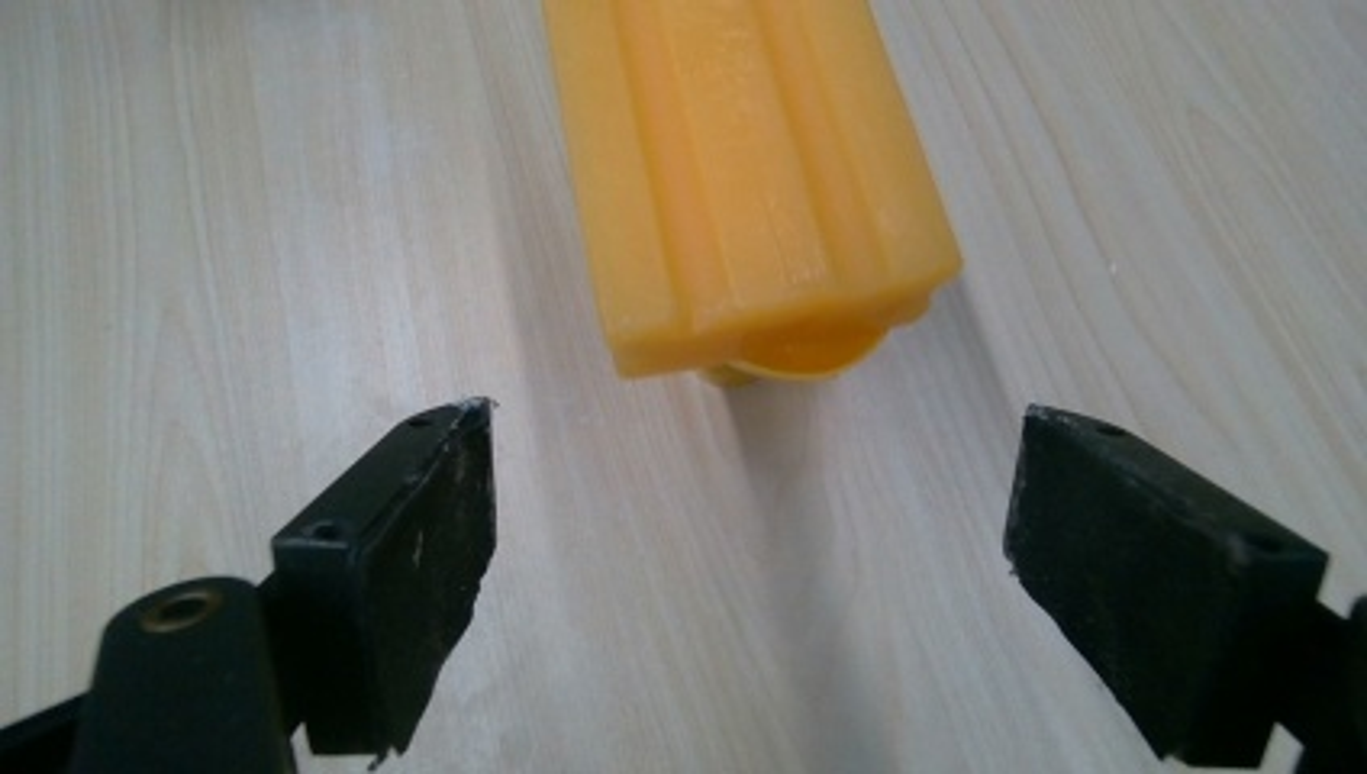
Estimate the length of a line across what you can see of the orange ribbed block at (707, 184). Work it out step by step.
Actual span ≈ 7.1 cm
Endpoints: (582, 206), (921, 147)
Span in the image = √((921 - 582)² + (206 - 147)²) = 344 px
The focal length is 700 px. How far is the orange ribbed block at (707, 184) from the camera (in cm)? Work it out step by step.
Depth = focal length × actual span / span in the image = 700 × 7.1 / 344 = 14.4 cm
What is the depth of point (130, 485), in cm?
21.5
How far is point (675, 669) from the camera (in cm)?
19.4
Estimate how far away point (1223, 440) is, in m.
0.206
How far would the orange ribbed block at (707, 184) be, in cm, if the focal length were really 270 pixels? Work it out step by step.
Depth = focal length × actual span / span in the image = 270 × 7.1 / 344 = 5.6 cm
